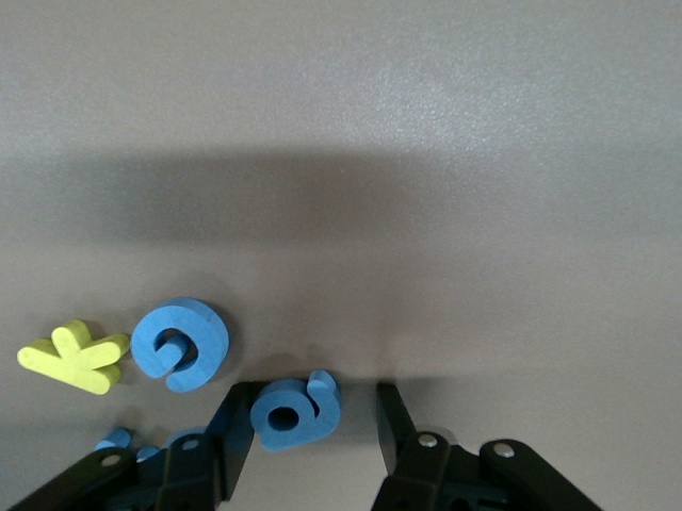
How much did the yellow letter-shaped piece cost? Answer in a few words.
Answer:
Can't tell from the photo.
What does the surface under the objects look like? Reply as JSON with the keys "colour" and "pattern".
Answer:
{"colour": "grey", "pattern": "plain"}
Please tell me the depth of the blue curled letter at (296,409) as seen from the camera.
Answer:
Around 5.7 inches.
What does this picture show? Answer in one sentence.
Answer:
Blue and yellow foam-like letter shapes lie on a plain grey surface, near the two black fingers of a gripper at the bottom of the view.
